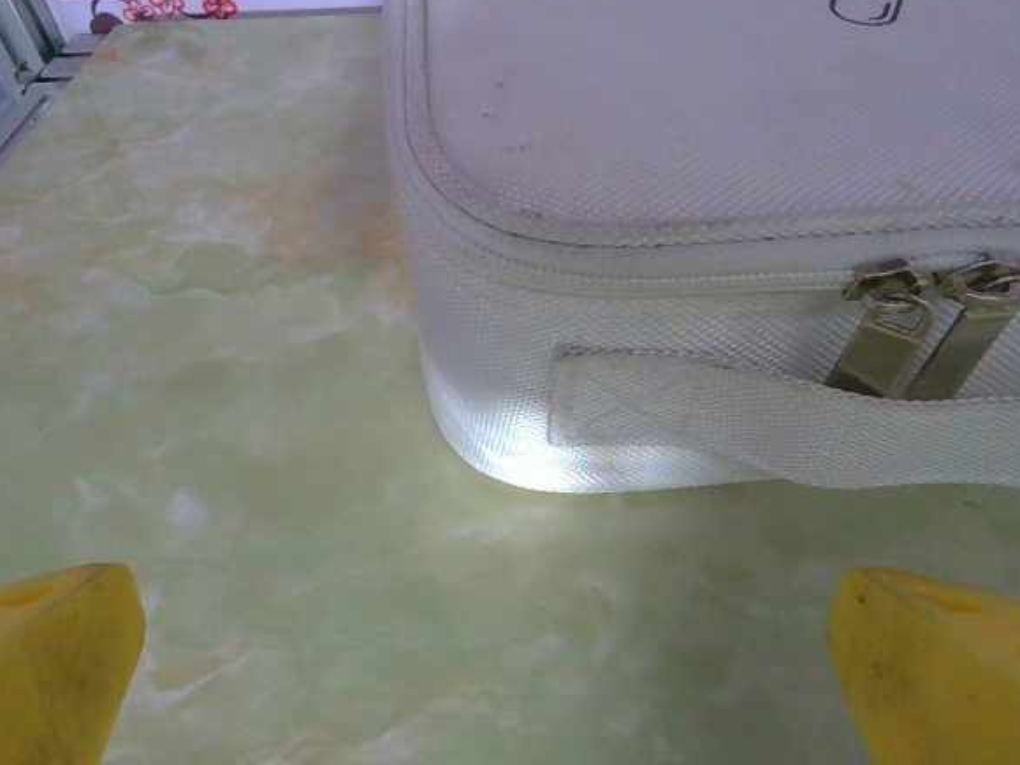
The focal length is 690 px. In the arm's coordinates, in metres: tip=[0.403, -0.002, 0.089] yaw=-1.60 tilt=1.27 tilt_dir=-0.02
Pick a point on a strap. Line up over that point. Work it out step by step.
Strap: at (804, 431)
Spot straight below the gripper: (494, 716)
Offset right in the image ≈ 0.062 m
Offset up in the image ≈ 0.039 m
Image right, in the arm's axes = (cos(yaw), sin(yaw)) = (cos(-1.60), sin(-1.60)) = (-0.029, -1.000)
Image up, in the arm's axes = (-sin(yaw), cos(yaw)) = (1.000, -0.029)
Move = offset right × image right + offset up × image up = 0.062 × (-0.029, -1.000) + 0.039 × (1.000, -0.029) = (0.037, -0.063) m
Target = tip + move = (0.403, -0.002) + (0.037, -0.063) = (0.440, -0.065) m
Length of the move = √(0.037² + (-0.063)²) = 0.073 m
Lined up already (within 0.02 m)? 0.073 ≥ 0.02, so no
